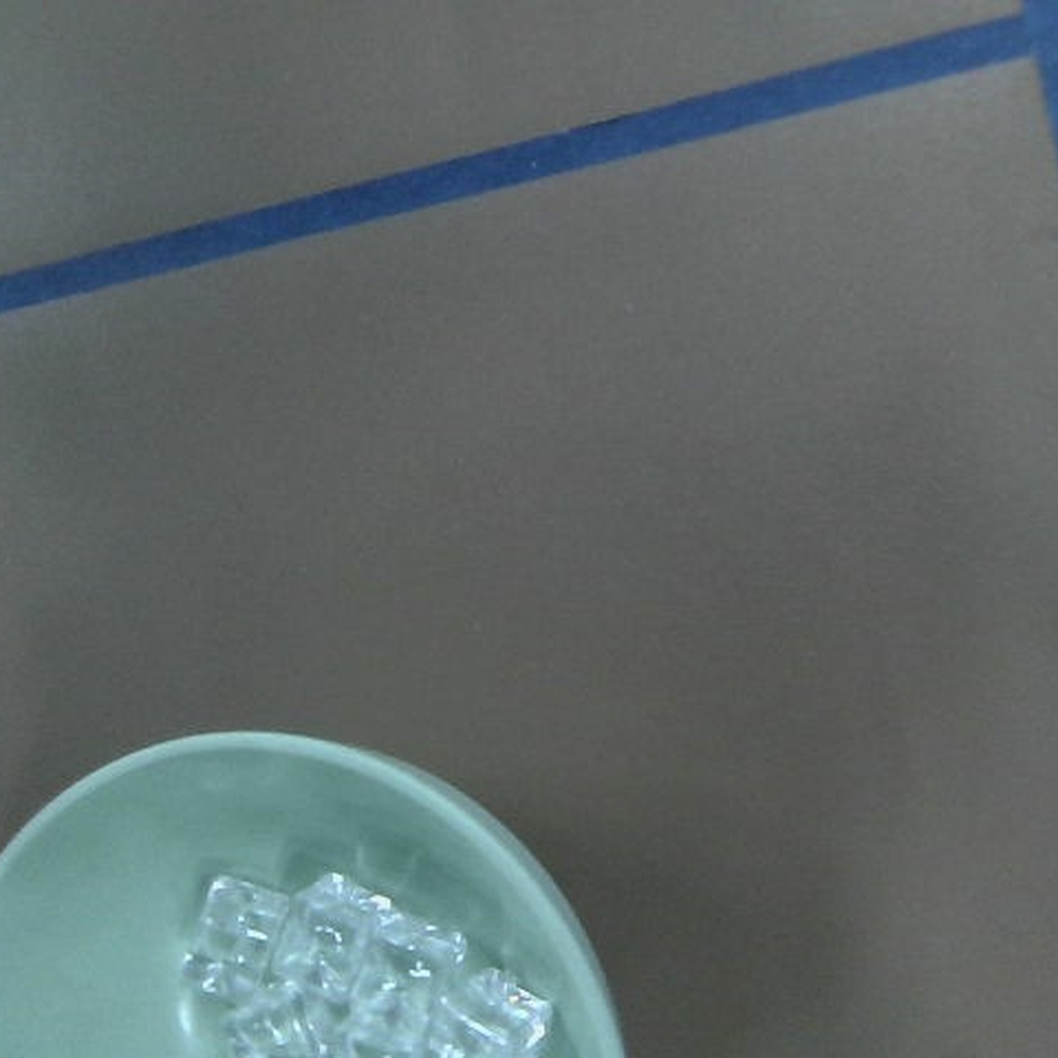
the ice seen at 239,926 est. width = 17 millimetres
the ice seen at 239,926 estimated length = 27 millimetres
